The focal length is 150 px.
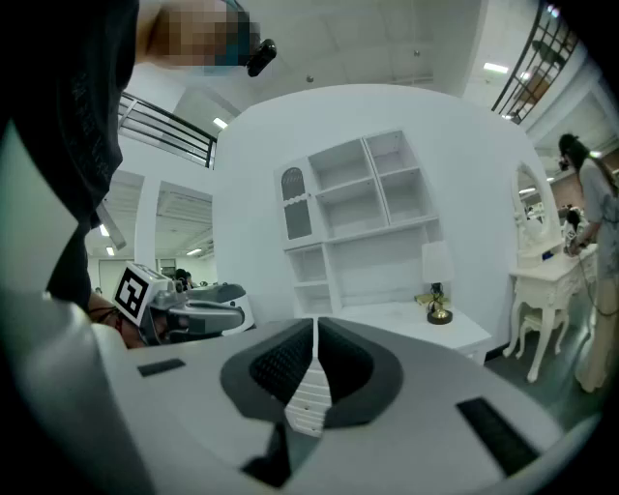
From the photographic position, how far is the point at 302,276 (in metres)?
1.11

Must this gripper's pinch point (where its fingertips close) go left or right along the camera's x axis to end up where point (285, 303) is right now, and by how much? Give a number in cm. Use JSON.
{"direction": "left", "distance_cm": 22.8}

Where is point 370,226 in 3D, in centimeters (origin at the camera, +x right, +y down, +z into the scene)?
(42.8, -13.6, 100.8)

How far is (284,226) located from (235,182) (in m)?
1.24

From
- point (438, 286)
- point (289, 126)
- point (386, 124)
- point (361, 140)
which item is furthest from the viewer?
point (289, 126)

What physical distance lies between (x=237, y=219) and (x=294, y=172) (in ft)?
3.22

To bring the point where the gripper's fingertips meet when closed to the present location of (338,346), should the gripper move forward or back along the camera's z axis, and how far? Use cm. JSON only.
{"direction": "back", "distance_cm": 2.8}

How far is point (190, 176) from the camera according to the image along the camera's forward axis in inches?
66.14

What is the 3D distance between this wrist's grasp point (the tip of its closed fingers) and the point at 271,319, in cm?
145.0

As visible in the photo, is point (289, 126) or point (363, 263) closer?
point (363, 263)

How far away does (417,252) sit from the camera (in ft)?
2.87

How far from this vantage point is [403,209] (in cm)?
92.4

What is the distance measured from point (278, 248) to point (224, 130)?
8.529ft

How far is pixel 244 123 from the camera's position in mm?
1765

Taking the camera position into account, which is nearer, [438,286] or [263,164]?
[438,286]

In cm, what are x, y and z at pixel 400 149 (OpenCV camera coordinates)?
(64.9, -70.1, 85.4)

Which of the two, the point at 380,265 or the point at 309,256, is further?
the point at 309,256

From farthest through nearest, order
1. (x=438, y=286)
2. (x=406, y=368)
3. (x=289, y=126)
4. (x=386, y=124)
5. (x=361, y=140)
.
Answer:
(x=289, y=126), (x=386, y=124), (x=361, y=140), (x=438, y=286), (x=406, y=368)

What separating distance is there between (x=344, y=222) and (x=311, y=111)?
132.1 centimetres

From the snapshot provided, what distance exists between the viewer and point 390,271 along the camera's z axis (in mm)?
942

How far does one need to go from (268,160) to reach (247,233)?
83.6 cm

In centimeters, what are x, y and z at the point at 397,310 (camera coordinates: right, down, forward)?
(52.2, 40.0, 77.8)

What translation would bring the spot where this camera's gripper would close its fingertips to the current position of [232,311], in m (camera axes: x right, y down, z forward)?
(-0.105, 0.041, 0.076)

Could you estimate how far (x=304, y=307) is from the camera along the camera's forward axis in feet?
3.37

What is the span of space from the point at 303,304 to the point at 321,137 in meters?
1.46

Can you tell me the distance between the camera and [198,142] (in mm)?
1969

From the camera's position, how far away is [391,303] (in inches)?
35.76
